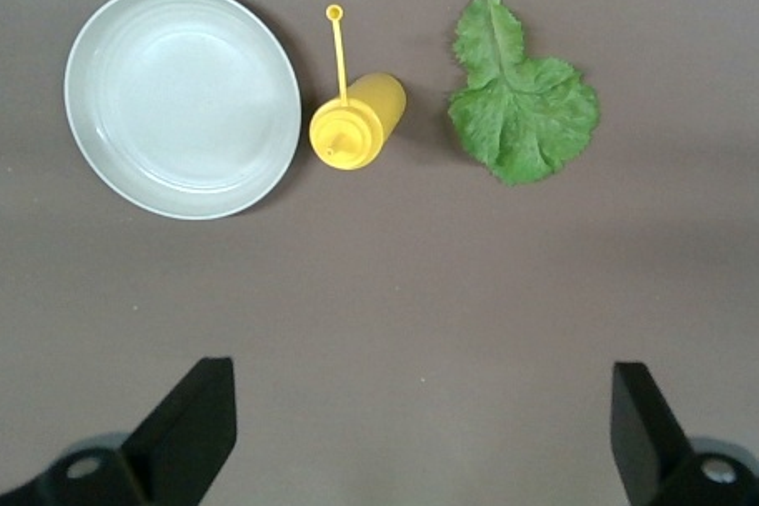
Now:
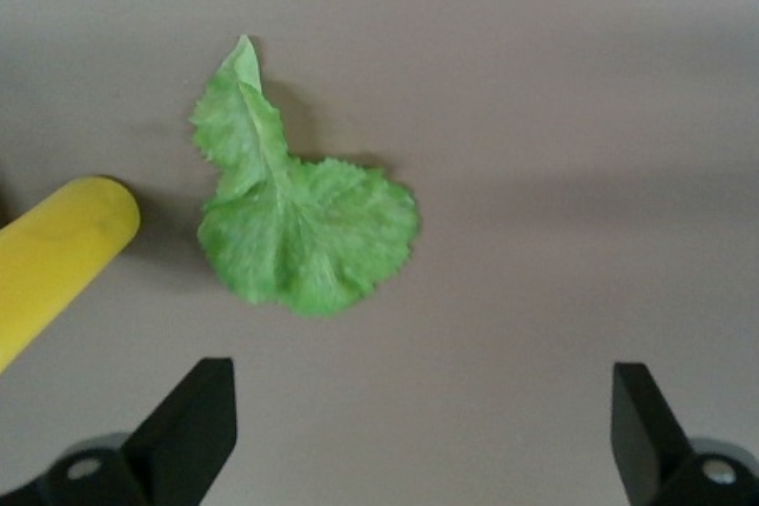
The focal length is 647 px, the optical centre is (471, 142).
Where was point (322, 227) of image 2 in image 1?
[532, 114]
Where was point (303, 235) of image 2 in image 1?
[519, 120]
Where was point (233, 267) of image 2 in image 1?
[475, 136]
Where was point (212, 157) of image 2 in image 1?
[463, 60]
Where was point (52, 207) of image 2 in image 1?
[371, 80]
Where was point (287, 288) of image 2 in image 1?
[500, 163]
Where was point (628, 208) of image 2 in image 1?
[748, 113]
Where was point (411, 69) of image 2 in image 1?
[602, 4]
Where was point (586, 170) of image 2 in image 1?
[719, 82]
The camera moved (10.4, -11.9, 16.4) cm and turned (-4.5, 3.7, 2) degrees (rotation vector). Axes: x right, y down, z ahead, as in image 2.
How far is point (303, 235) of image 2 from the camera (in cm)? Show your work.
Match in image 1: (519, 120)
Lens distortion: small
Corrected for the turn = (519, 120) rotated by (4.5, -3.7, -2) degrees = (476, 68)
Disparity in x = 476 − 303 = 173 px
Pixels from centre = 476 − 471 = 5 px
Depth = (focal length × move right − pixels from centre × move ahead) ÷ disparity = (647 × 10.4 − 5 × 16.4) ÷ 173 = (6728.8 − 82) ÷ 173 = 6646.8 ÷ 173 = 38.4 cm
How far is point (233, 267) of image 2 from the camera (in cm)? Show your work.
Match in image 1: (475, 136)
Lens distortion: small
Corrected for the turn = (475, 136) rotated by (4.5, -3.7, -2) degrees = (432, 86)
Disparity in x = 432 − 233 = 199 px
Pixels from centre = 432 − 471 = -39 px
Depth = (focal length × move right − pixels from centre × move ahead) ÷ disparity = (647 × 10.4 − (-39) × 16.4) ÷ 199 = (6728.8 − (-639.6)) ÷ 199 = 7368.4 ÷ 199 = 37.0 cm
